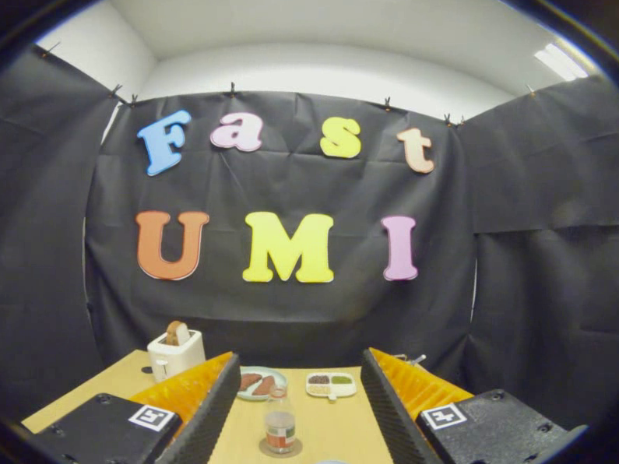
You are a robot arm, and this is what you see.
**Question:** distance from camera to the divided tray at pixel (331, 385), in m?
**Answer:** Estimated at 0.651 meters.

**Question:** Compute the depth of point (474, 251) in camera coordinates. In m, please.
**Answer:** It's 1.007 meters away.

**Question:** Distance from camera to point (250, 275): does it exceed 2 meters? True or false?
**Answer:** False

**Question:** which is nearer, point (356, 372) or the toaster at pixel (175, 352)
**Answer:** The toaster at pixel (175, 352), it seems.

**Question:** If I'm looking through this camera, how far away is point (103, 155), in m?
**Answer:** I'd say 0.815 meters.

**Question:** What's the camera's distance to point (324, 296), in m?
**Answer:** Looks like 0.915 meters.

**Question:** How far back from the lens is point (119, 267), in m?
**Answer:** Point (119, 267) sits about 0.800 meters away.

